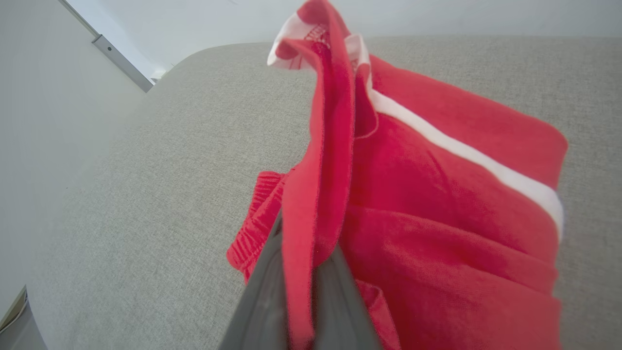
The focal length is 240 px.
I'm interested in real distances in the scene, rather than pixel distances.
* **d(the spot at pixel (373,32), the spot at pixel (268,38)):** 7.8in.
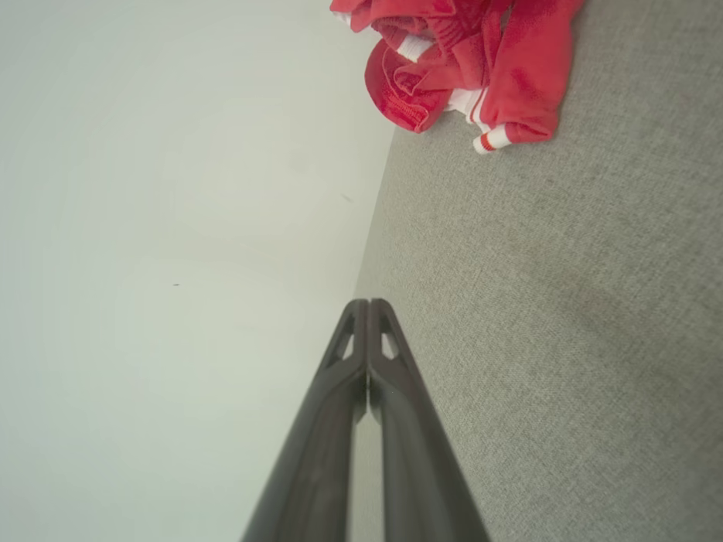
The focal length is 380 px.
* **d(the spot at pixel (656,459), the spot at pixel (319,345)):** 24.4in.
